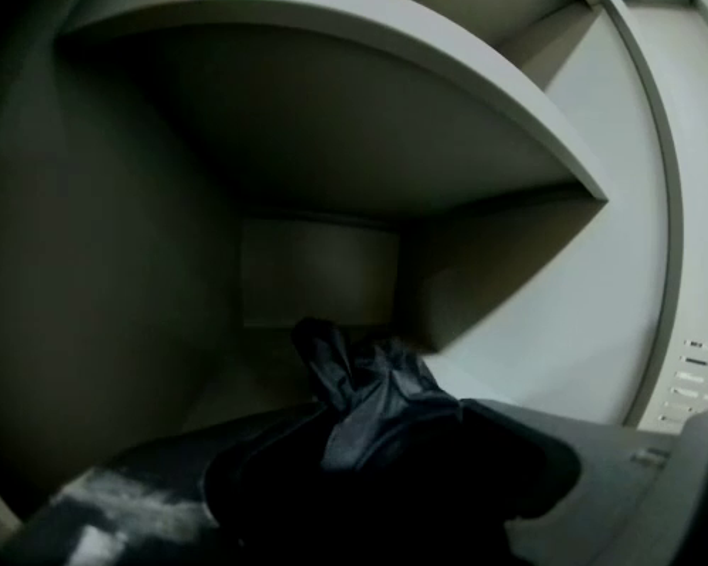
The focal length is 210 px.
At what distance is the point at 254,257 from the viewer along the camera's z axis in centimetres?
35.4

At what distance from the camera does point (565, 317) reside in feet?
0.398

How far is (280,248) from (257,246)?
38 millimetres

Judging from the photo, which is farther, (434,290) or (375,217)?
(375,217)

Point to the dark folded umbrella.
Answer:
(375, 400)

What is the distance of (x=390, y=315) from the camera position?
43.3cm

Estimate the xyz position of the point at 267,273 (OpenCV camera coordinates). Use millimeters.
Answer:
(-148, -17, 362)

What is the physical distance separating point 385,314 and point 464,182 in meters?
0.308

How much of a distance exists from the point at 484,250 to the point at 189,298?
0.298 meters

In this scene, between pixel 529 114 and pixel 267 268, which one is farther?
pixel 267 268

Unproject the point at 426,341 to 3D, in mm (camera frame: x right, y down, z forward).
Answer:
(114, 94, 321)

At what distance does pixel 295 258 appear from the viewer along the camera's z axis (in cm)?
37.3

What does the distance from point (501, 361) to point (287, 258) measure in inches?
13.75

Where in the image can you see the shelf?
(358,81)

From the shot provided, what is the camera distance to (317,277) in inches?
15.22

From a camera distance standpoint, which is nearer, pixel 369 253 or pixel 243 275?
pixel 243 275

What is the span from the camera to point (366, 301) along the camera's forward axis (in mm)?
417

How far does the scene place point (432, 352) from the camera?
292 millimetres

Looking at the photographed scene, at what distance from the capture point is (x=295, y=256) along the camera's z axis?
14.66 inches
